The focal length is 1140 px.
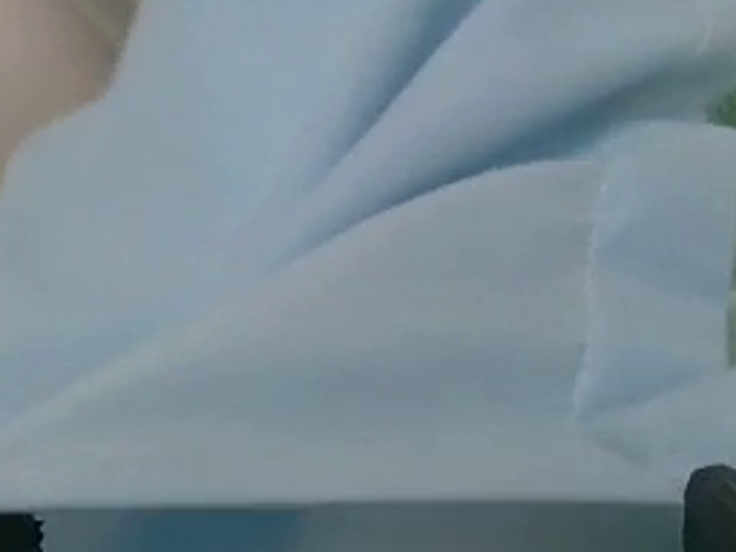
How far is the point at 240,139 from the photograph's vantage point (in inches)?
12.17

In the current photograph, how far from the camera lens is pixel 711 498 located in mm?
135

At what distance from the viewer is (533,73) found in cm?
26.9

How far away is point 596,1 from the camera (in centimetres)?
28.1

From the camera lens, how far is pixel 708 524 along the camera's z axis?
137mm
